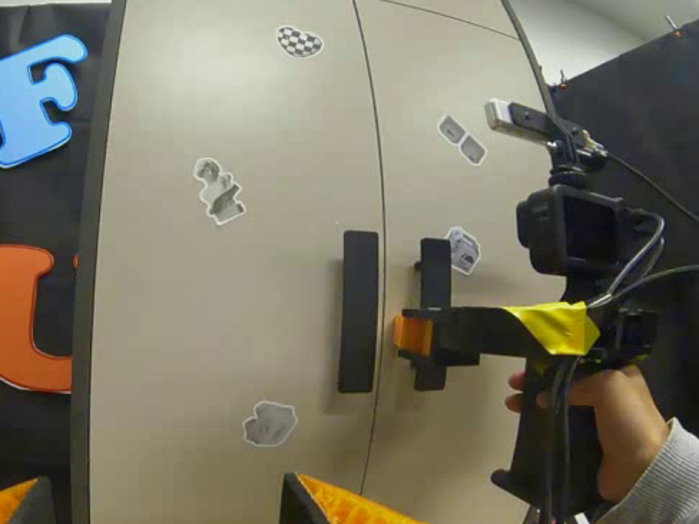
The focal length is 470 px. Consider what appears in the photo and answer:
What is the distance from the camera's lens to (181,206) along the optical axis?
0.335 metres

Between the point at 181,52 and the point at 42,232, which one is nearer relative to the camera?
the point at 181,52

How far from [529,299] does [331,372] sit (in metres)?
0.223

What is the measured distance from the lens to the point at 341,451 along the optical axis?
36.0cm

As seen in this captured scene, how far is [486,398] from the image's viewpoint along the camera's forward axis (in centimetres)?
41.5

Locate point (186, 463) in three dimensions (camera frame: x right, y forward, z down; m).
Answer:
(-0.117, 0.312, 0.181)

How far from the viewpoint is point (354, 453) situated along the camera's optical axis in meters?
0.364

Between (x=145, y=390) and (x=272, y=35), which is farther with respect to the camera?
(x=272, y=35)

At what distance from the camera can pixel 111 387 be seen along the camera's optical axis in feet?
0.970

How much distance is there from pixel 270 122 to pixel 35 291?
0.556m

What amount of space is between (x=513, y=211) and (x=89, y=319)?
0.406 meters

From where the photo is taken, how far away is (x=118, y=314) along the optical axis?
1.000ft

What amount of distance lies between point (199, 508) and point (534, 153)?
0.507m

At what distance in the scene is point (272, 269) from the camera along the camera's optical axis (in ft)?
1.168

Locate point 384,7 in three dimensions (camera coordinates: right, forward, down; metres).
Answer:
(0.068, 0.451, -0.320)

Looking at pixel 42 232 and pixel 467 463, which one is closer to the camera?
pixel 467 463

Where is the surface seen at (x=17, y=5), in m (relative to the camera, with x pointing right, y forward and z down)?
(-0.672, 0.691, -0.709)

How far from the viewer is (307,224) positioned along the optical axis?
371mm

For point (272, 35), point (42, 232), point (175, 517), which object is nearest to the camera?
point (175, 517)

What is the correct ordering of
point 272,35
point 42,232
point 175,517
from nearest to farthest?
point 175,517
point 272,35
point 42,232

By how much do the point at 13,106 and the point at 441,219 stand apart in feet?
2.619

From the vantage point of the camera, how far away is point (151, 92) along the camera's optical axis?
33.7cm

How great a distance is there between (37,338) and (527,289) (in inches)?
28.52
